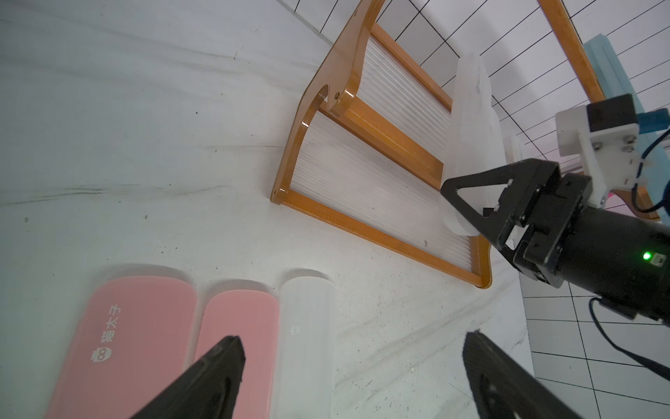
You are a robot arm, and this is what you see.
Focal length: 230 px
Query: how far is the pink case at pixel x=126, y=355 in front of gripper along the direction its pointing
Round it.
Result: 6 centimeters.
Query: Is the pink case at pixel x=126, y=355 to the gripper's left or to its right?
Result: Left.
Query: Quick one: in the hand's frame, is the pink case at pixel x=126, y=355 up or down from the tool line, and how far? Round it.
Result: 10 centimeters down.
